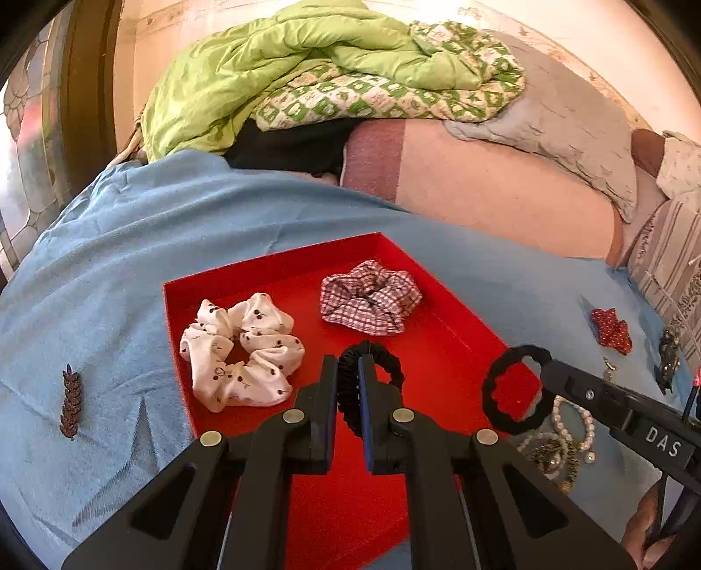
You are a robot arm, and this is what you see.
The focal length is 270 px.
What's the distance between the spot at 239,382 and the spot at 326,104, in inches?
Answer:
18.2 inches
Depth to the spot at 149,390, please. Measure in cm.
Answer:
15.1 centimetres
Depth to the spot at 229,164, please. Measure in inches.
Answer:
16.6 inches
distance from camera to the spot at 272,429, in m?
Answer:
0.072 metres
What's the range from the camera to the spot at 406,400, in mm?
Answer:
187 millimetres
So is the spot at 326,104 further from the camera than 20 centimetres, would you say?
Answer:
yes
